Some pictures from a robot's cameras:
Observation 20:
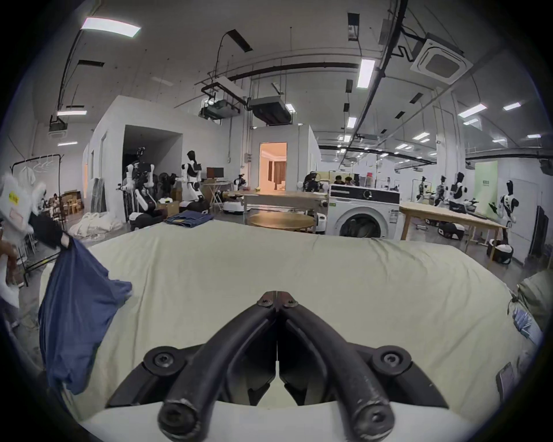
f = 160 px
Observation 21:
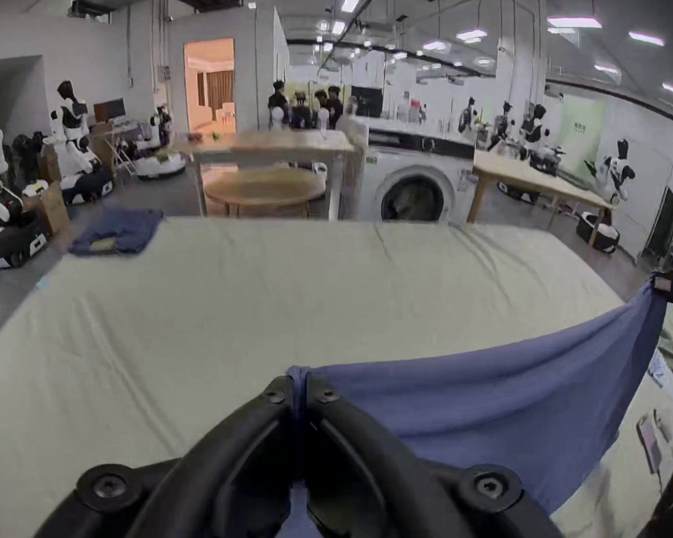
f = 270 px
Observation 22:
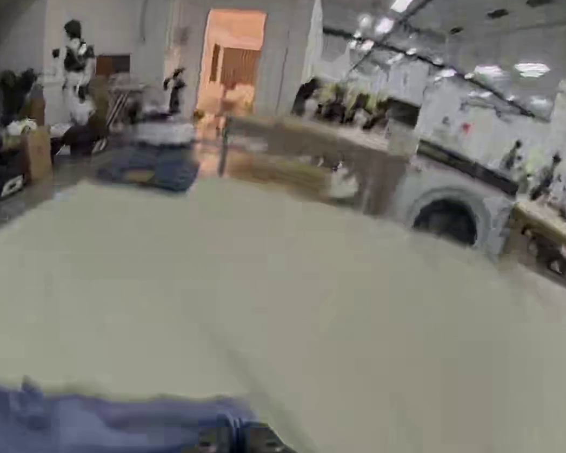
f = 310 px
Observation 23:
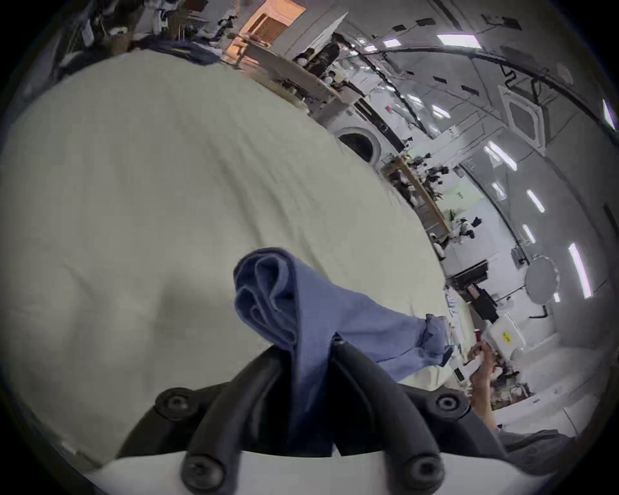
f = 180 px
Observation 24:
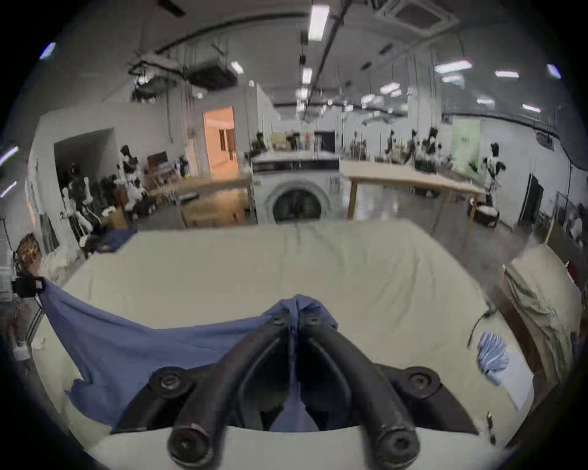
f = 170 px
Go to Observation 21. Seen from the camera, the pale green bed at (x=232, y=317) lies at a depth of 0.48m.
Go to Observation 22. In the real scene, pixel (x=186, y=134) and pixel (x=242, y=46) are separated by 3.49m, point to point.
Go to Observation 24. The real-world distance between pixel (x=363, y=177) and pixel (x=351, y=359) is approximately 1.16m.
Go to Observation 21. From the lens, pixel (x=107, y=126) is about 2.82m away.
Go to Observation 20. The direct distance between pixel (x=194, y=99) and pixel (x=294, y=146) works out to 4.35m.
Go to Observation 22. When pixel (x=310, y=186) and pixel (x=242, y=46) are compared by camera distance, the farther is pixel (x=242, y=46).
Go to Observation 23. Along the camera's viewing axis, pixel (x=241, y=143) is 0.28m out.
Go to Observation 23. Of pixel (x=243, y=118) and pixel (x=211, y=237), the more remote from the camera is pixel (x=243, y=118).
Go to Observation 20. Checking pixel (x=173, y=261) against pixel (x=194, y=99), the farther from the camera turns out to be pixel (x=194, y=99).
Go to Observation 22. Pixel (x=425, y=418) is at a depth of 0.32m.
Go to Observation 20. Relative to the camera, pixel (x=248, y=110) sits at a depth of 5.11m.
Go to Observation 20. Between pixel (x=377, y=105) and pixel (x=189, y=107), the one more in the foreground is pixel (x=189, y=107).
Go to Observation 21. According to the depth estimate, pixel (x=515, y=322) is 0.55m from the camera.
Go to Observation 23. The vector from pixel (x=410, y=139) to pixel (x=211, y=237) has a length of 7.44m.
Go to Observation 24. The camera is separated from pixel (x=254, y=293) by 0.47m.
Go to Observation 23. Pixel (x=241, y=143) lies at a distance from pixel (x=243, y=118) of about 0.12m.
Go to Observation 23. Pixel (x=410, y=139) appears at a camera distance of 5.25m.
